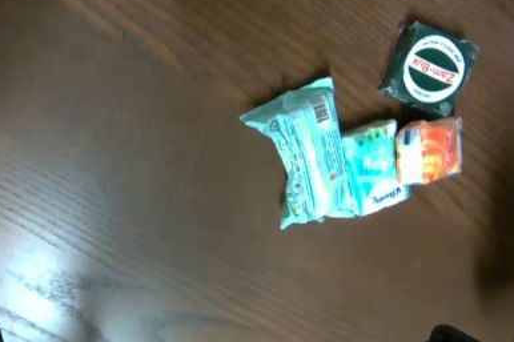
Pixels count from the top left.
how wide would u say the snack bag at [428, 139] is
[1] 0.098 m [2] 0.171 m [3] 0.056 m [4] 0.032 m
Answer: [3]
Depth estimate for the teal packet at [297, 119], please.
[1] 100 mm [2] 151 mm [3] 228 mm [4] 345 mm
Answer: [4]
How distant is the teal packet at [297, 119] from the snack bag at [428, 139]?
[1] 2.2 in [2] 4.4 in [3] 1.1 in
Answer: [2]
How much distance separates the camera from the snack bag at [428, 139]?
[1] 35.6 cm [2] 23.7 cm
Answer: [1]
